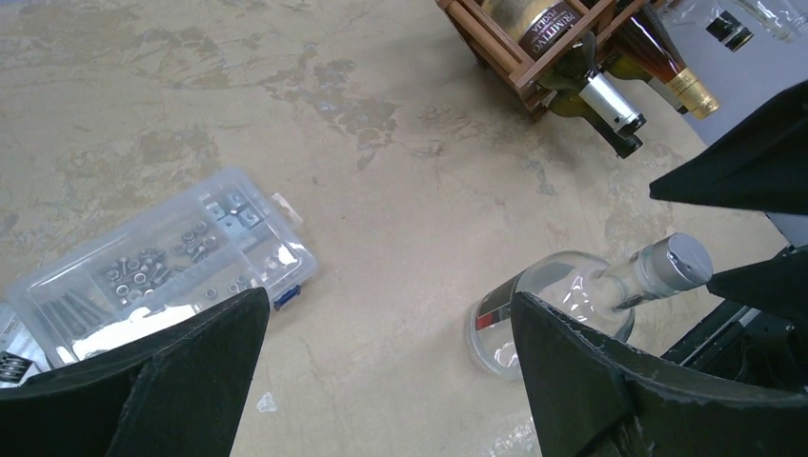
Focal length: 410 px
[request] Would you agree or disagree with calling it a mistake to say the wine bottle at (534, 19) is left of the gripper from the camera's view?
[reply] agree
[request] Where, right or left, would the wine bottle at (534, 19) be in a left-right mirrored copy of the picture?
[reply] left
